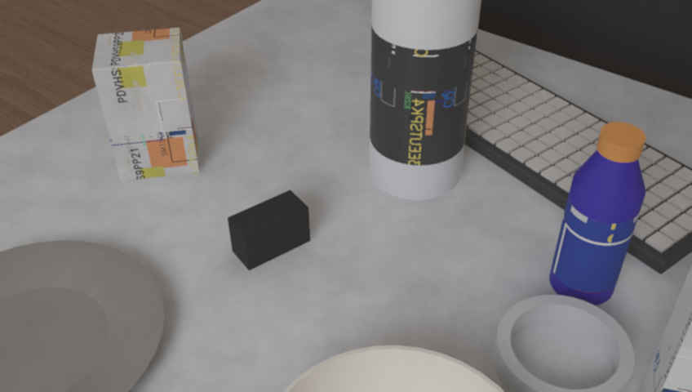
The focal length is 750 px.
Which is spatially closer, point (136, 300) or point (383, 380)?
point (383, 380)

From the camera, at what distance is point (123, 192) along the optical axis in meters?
0.703

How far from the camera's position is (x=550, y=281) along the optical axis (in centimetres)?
60.9

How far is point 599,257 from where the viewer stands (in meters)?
0.557

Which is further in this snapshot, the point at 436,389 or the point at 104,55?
the point at 104,55

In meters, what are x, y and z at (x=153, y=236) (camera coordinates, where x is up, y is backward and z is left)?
(-0.035, -0.656, 0.168)

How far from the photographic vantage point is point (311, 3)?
100.1 centimetres

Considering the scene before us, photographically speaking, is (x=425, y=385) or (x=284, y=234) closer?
(x=425, y=385)

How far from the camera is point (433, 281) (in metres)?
0.613

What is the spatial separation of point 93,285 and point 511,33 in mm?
625

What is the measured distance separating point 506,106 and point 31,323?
0.495 meters

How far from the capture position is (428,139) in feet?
2.124

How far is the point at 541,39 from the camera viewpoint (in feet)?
3.118

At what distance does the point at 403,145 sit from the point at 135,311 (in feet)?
0.859

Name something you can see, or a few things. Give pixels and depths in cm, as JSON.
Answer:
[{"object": "bottle", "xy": [600, 216], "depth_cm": 53.4}, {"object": "box", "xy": [147, 103], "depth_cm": 66.6}]

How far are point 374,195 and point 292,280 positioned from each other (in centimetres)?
12.8

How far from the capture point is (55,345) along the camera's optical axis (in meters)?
0.560

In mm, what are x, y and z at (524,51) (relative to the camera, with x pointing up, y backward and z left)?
(174, -901, -214)
